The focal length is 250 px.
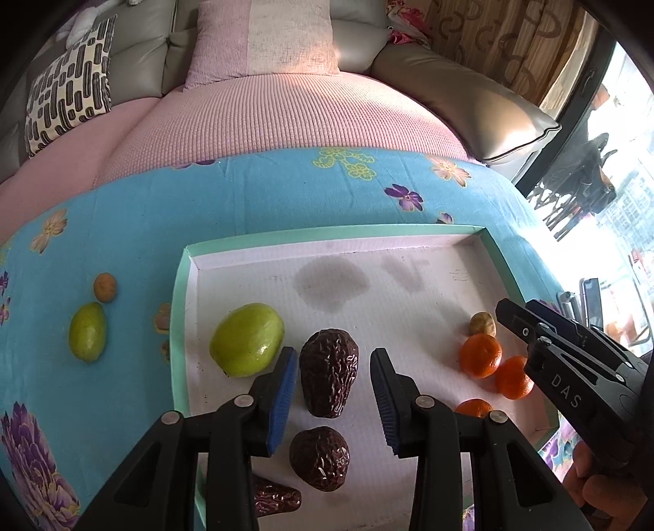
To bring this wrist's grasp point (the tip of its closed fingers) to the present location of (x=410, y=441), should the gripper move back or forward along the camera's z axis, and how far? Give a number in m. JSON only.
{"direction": "back", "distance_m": 0.068}

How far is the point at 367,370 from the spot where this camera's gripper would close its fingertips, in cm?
5.5

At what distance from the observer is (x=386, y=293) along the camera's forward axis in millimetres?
205

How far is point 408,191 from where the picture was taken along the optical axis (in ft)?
0.923

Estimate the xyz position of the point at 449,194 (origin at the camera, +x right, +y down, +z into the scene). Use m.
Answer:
(0.159, -0.127, 0.297)

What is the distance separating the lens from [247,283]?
18.9 centimetres

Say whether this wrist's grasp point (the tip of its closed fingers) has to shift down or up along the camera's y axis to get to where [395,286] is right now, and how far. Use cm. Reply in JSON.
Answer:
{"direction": "up", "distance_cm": 3.6}

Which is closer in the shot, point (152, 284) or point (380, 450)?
point (380, 450)

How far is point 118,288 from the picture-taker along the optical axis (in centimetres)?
16.8

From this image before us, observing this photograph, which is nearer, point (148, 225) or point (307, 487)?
point (307, 487)

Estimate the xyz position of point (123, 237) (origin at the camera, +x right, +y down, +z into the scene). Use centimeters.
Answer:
(-21.6, -5.3, 19.1)

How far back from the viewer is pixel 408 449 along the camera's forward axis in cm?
6.2

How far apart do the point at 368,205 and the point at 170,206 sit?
0.213 meters

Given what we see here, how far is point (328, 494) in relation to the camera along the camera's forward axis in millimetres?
126

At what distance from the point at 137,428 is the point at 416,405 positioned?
7.44 inches

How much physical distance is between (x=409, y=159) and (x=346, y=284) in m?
0.243

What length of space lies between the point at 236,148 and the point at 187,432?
35.3 cm

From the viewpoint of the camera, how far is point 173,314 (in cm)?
13.9

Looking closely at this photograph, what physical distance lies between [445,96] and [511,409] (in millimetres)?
657

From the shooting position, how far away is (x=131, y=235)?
0.634ft

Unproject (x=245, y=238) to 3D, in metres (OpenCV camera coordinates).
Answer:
(-0.064, -0.037, 0.175)

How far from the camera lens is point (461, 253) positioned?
9.62 inches

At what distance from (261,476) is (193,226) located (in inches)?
8.64

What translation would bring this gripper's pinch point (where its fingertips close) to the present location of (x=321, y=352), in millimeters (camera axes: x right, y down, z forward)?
(-5, 3, 13)

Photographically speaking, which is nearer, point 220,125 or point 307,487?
point 307,487

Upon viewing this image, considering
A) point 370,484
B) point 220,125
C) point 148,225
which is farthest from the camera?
point 220,125

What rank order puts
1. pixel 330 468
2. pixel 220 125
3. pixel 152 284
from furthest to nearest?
pixel 220 125, pixel 152 284, pixel 330 468
